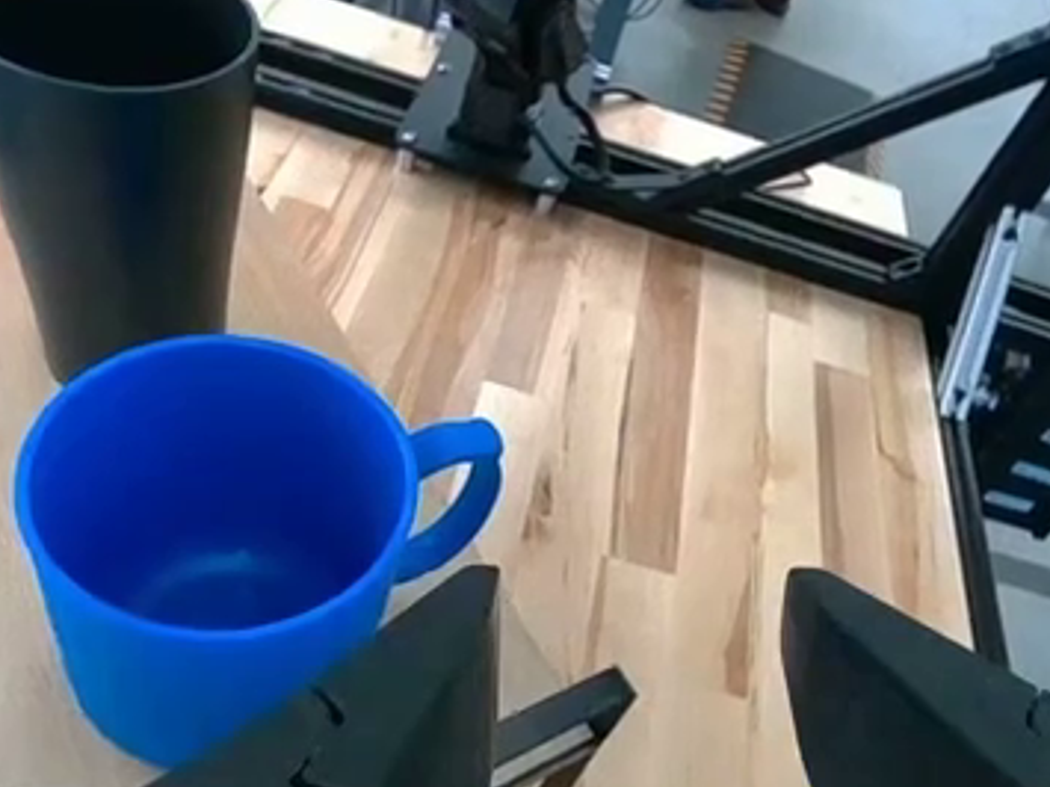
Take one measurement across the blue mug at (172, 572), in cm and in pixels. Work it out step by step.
Real size ≈ 10.1 cm
Endpoints: (84, 710), (315, 352)
Size in the image = √((315 − 84)² + (710 − 352)²) = 426 px
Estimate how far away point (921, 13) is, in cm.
354.3
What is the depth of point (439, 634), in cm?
8.6
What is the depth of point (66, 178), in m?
0.249
